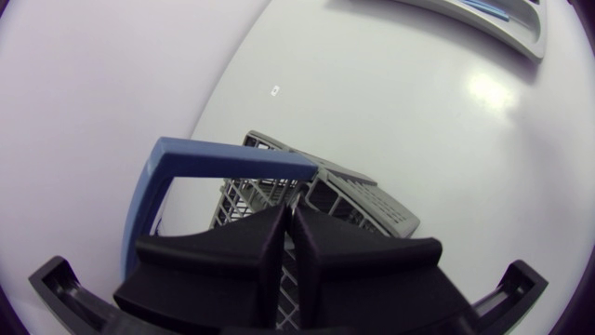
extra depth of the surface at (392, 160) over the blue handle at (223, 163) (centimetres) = 12.0
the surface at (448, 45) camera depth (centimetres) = 17.1
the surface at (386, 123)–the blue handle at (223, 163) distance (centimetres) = 19.4
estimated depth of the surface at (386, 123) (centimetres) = 21.8
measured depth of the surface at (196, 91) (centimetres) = 55.1
